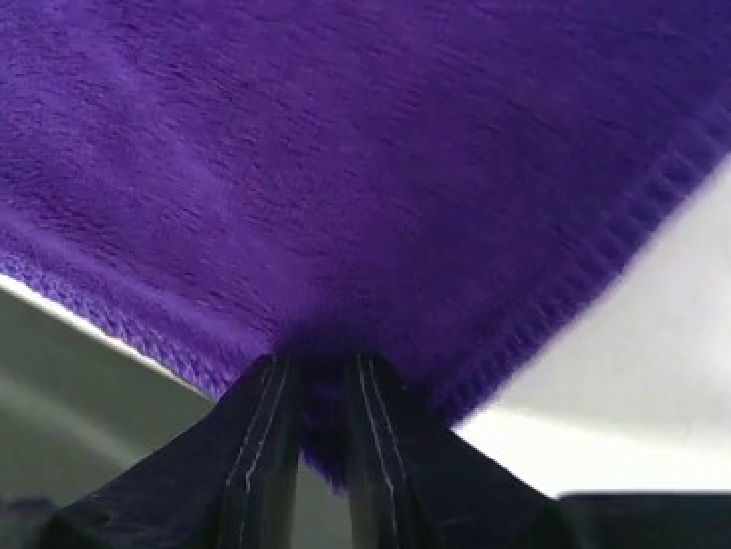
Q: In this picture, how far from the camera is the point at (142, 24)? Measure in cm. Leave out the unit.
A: 12.0
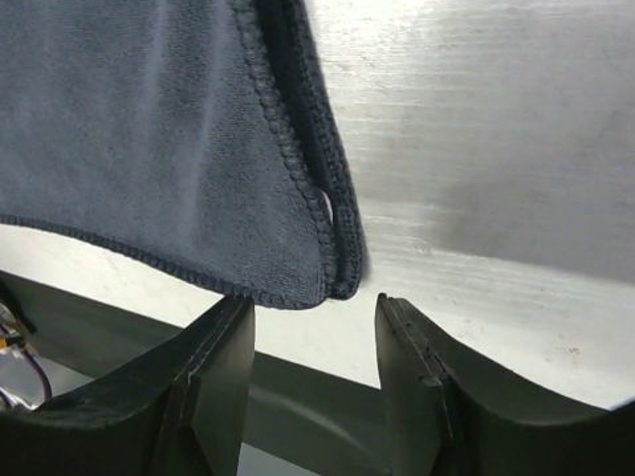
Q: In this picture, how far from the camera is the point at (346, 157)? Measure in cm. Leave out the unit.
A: 15.5
